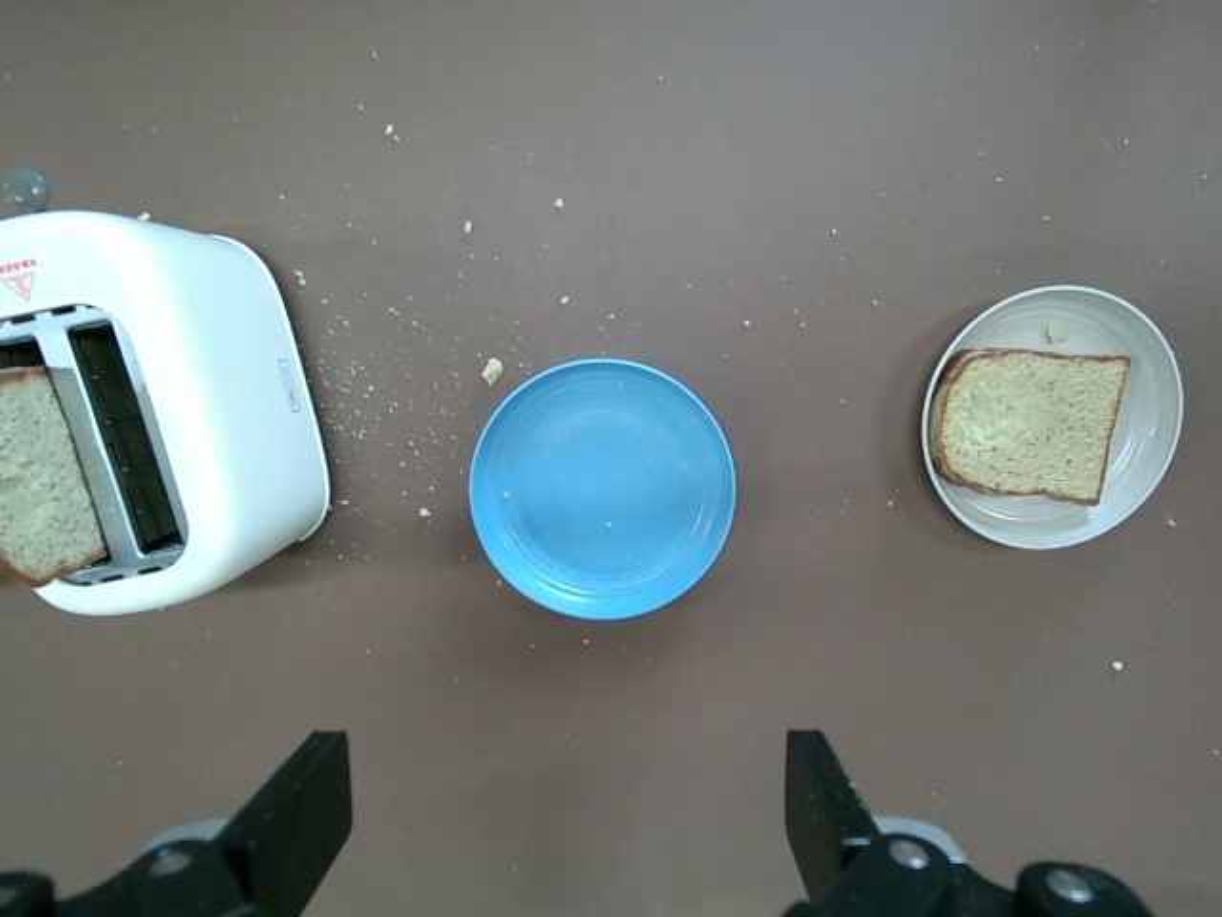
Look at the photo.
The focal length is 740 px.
Which one would be bigger if you held them side by side, the bread at (1024, 419) or the blue plate at (600, 467)?
(A) the bread (B) the blue plate
-> B
With the blue plate at (600, 467) as the goal, is the required motion of the bread at (1024, 419) to the left or to the right in the image?
(A) left (B) right
-> A
Seen in the photo, is the toaster at (159, 329) positioned left or right of the bread at (1024, 419)?
(A) left (B) right
-> A
If the robot picked up the toaster at (159, 329), which way would it have to carry it in the image to reach the blue plate at (600, 467), down or up?
(A) down (B) up
-> A
